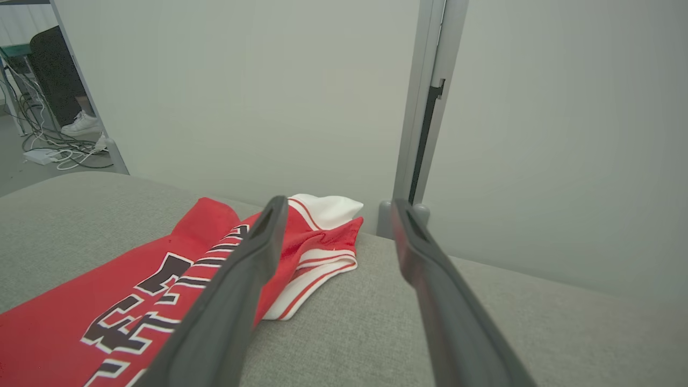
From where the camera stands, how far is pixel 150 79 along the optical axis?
684 millimetres

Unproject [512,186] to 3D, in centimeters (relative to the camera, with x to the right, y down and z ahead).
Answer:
(32.5, -0.8, 49.4)

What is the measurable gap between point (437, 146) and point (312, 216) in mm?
316

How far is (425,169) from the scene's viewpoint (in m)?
0.54

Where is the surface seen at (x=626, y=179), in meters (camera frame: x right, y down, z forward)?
(0.479, -0.018, 0.416)

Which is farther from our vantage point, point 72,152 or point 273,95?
point 72,152

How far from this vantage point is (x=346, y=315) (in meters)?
0.23

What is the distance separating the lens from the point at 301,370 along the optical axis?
190mm

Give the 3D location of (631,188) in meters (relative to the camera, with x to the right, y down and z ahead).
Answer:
(0.491, -0.002, 0.419)

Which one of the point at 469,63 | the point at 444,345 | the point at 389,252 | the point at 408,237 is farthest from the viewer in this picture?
the point at 469,63

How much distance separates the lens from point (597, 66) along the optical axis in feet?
1.21

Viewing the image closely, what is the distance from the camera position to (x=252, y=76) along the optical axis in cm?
56.8

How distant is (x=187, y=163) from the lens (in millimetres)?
794

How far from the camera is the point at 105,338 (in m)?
0.18

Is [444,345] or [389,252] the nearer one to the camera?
[444,345]

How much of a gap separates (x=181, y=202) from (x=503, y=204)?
1.887 ft

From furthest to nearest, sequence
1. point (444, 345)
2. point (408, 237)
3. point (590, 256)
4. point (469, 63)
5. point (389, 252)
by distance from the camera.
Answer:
point (590, 256), point (469, 63), point (389, 252), point (408, 237), point (444, 345)

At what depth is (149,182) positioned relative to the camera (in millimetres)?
450

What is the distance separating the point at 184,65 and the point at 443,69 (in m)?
0.58

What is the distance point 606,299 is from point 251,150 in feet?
2.26

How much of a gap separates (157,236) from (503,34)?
22.22 inches

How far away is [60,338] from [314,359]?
0.622 ft
